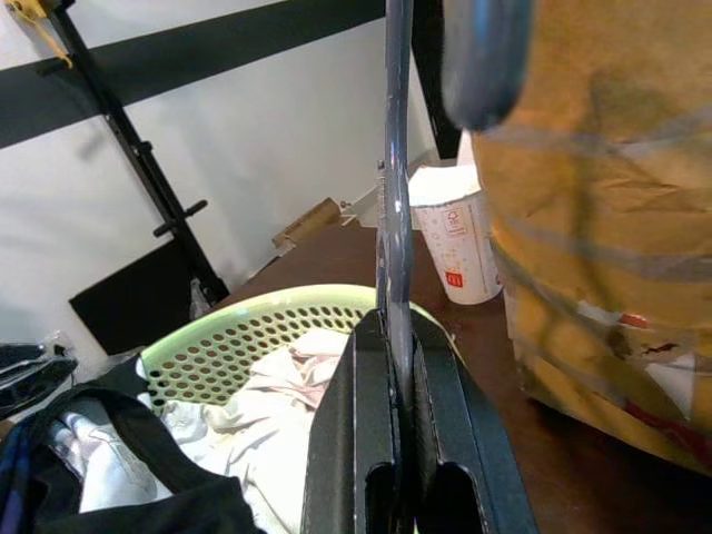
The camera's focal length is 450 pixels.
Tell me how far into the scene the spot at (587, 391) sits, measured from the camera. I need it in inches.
about 9.8 inches
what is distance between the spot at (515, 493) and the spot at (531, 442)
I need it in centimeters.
about 28.0 centimeters
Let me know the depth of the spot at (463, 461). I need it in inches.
about 2.5 inches
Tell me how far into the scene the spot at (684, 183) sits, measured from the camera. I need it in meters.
about 0.141 meters
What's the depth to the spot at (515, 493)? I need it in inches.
about 2.4 inches
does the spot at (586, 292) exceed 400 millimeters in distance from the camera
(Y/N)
N
